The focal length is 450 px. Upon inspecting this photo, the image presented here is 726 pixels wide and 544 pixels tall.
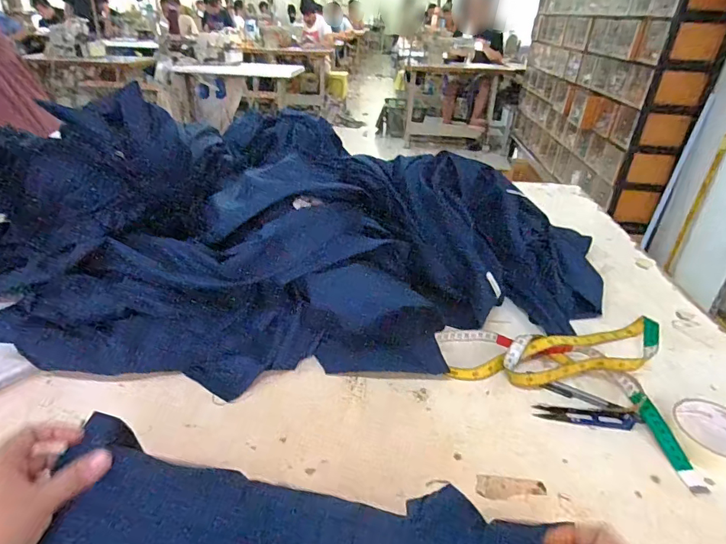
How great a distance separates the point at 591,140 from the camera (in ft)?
7.482

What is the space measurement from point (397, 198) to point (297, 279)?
0.776ft

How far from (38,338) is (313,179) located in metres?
0.426

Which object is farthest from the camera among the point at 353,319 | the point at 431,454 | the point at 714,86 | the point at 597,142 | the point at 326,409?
the point at 597,142

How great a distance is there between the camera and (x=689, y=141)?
6.194ft

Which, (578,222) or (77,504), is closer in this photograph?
(77,504)

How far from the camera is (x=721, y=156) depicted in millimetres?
1711

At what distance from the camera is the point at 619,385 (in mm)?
552

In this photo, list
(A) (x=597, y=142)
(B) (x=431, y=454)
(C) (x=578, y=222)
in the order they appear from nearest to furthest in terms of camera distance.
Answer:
1. (B) (x=431, y=454)
2. (C) (x=578, y=222)
3. (A) (x=597, y=142)

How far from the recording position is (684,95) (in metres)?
1.813

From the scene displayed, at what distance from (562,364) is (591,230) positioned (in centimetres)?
46.8

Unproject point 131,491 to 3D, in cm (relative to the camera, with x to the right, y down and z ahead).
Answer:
(-18.2, 17.2, 35.0)

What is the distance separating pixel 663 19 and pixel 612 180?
0.642m

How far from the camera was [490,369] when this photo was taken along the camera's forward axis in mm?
565

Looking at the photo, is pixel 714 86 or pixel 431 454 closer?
pixel 431 454

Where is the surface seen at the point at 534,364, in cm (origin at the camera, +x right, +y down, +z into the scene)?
(22.4, 12.1, 58.1)

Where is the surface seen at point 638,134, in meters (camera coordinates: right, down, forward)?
(1.186, -0.593, 1.922)

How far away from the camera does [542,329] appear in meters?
0.655

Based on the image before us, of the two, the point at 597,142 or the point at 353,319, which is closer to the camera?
the point at 353,319

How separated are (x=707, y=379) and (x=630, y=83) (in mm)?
1903

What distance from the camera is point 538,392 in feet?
1.760

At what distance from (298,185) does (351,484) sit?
1.446 ft

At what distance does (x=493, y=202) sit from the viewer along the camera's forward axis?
750 millimetres
